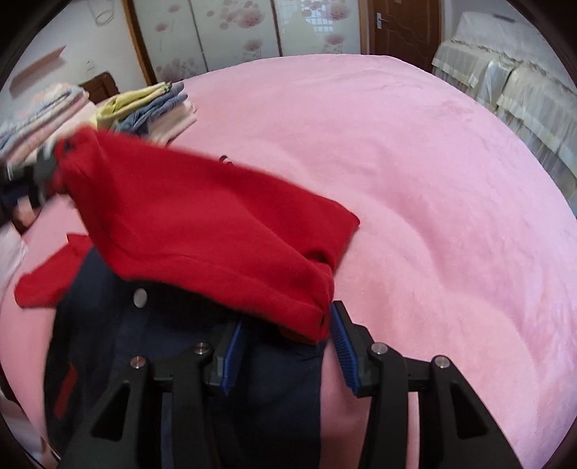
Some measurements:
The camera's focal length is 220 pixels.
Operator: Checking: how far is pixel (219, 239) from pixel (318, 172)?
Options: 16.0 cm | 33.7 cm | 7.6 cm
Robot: 16.0 cm
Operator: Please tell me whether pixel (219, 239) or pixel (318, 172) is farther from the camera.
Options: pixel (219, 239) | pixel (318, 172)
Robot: pixel (318, 172)
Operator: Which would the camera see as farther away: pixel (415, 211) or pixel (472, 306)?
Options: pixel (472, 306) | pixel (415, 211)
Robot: pixel (415, 211)
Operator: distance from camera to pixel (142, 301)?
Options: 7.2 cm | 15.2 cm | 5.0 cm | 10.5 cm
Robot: 15.2 cm
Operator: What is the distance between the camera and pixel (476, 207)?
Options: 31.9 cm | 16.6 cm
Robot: 16.6 cm
